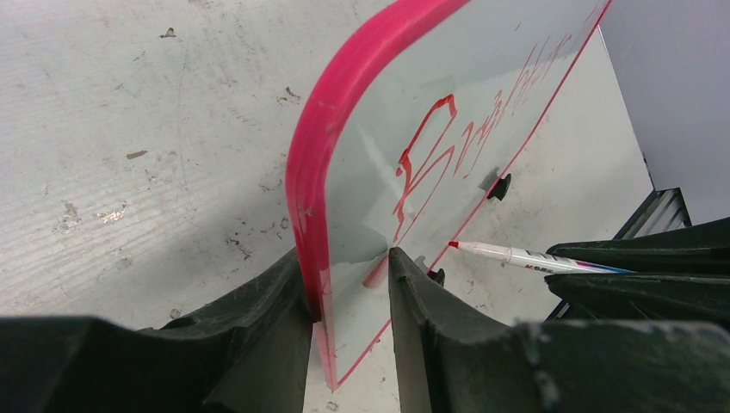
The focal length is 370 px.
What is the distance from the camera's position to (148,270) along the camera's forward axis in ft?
0.791

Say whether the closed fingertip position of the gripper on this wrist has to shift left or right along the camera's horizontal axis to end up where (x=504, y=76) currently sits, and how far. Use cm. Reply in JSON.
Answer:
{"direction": "right", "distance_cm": 6.1}

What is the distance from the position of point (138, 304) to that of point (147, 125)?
0.118 m

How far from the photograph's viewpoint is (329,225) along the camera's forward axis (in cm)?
8.7

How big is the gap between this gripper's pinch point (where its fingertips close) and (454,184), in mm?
71

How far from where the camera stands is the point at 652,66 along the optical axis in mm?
650

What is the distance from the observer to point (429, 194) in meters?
0.157

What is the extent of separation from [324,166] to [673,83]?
81.8cm

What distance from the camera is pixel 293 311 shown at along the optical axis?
10.4 centimetres

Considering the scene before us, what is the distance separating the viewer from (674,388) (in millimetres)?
30

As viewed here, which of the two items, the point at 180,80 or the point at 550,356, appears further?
the point at 180,80

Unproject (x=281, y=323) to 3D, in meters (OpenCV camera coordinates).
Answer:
(-0.020, 0.027, 0.091)

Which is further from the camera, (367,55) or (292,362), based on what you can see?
(292,362)

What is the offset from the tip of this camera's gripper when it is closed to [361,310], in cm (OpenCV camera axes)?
(0.5, 3.0, 2.7)

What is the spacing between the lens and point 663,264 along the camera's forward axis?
7.72 inches

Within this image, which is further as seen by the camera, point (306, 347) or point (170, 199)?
point (170, 199)

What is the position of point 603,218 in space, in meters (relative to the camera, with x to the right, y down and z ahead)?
(0.365, 0.010, 0.559)

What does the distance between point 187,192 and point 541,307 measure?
1.373 ft

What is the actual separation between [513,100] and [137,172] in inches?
9.23

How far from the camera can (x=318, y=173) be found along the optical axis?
0.228 feet

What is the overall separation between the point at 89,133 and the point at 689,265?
1.159 feet

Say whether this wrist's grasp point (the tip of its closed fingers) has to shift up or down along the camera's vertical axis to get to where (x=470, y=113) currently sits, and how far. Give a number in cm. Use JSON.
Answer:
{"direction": "up", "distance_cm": 5.3}

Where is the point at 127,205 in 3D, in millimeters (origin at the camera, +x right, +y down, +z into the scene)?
(-152, -4, 238)

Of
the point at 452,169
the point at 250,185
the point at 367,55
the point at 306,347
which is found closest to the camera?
the point at 367,55

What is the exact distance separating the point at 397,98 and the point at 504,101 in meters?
0.115

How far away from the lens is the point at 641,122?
699 millimetres

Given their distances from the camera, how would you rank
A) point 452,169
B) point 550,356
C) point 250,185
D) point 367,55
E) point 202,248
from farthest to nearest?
point 250,185, point 202,248, point 452,169, point 367,55, point 550,356
